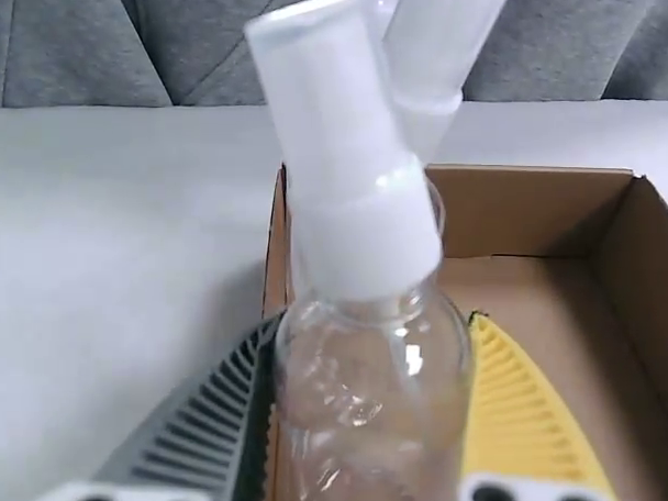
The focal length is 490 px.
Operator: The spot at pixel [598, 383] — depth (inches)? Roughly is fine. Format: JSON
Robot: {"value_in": 8}
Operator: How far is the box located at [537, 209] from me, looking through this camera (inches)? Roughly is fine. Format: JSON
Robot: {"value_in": 10}
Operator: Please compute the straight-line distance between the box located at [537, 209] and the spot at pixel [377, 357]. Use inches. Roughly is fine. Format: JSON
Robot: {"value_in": 7}
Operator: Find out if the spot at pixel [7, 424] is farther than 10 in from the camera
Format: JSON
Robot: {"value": false}
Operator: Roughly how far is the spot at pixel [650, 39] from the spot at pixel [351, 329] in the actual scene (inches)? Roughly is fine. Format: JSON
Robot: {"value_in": 16}
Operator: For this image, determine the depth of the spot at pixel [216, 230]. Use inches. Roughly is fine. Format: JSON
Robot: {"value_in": 11}
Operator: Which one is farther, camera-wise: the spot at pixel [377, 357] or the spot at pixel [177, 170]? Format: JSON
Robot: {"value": "spot at pixel [177, 170]"}
